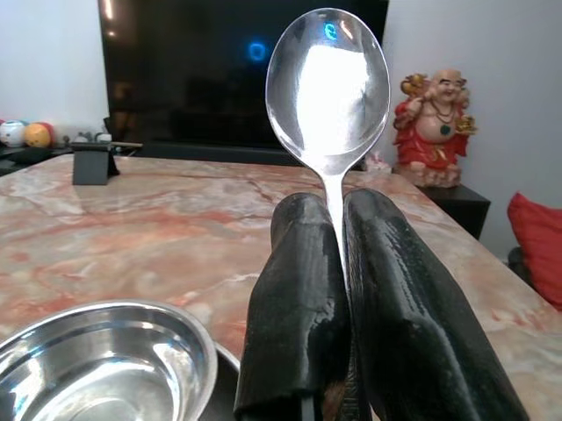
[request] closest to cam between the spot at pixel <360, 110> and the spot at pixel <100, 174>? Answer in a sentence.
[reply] It looks like the spot at pixel <360, 110> is nearer.
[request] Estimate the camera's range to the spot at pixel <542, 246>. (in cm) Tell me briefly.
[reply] Looks like 85.9 cm.
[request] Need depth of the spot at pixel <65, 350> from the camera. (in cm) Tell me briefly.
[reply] Close to 24.9 cm.
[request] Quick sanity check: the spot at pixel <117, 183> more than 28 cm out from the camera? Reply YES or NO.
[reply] YES
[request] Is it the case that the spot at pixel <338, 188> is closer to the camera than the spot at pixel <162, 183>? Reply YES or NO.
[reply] YES
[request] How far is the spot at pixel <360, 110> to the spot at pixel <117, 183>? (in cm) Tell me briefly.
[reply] Approximately 68.9 cm.
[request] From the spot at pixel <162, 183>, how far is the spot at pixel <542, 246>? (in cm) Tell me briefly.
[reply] 90.0 cm
